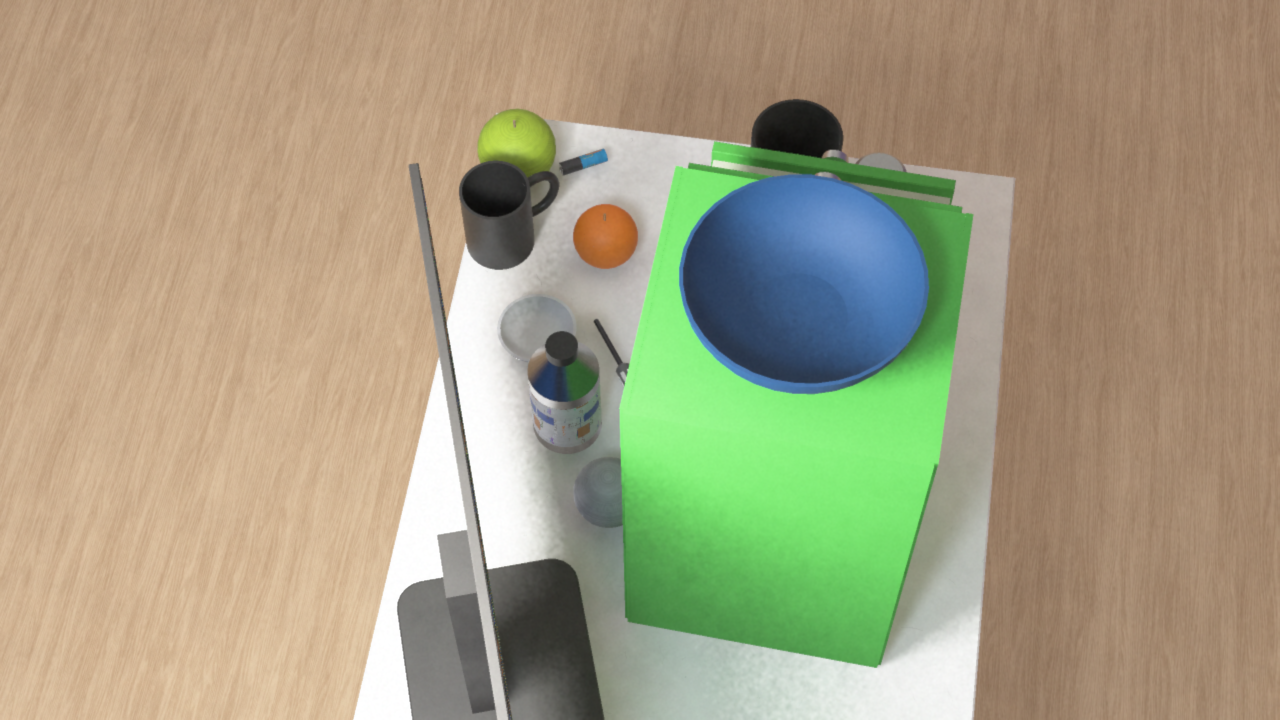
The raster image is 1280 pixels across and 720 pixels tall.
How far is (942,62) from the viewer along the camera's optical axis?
299.4 cm

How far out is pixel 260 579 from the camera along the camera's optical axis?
8.492 ft

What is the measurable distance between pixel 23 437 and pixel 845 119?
124.9 centimetres

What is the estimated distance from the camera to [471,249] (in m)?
2.022

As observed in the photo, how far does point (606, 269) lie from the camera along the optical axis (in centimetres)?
203.1

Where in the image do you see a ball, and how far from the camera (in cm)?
[600,492], 183.9 cm

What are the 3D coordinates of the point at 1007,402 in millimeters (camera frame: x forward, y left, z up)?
(2712, -499, -58)

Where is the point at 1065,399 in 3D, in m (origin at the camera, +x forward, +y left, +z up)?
(2.714, -0.578, -0.054)

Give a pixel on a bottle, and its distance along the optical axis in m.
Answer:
(565, 394), 1.832 m

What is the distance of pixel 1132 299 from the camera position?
2.791 m

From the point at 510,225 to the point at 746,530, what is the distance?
490mm

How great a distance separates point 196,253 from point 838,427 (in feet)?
5.170

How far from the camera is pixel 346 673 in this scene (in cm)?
252.5

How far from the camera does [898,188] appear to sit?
179.9cm

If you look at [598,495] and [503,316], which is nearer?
[598,495]

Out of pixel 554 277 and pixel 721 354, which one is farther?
pixel 554 277

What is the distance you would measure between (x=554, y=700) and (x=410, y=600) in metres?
0.166

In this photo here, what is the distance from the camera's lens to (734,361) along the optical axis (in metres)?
1.480

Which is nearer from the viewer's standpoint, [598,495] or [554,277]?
[598,495]
